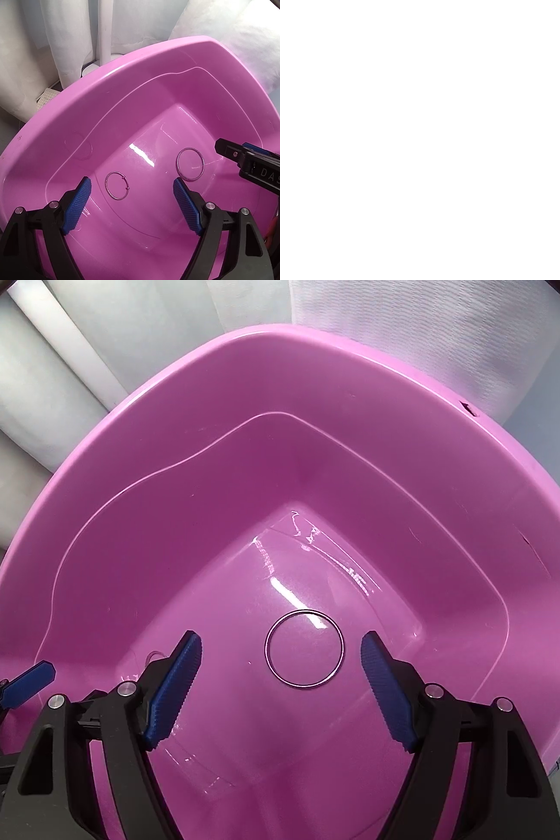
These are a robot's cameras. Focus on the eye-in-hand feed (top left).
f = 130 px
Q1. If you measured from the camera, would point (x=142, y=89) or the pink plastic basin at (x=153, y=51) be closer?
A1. the pink plastic basin at (x=153, y=51)

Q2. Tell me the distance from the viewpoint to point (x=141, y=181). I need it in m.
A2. approximately 0.243 metres

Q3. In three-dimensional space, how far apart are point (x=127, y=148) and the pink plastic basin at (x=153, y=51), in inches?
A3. approximately 7.4 inches

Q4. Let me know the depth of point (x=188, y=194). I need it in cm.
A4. approximately 8.6 centimetres

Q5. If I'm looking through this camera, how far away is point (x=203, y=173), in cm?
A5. approximately 27.0 centimetres

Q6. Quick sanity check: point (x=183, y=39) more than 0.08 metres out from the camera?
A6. yep

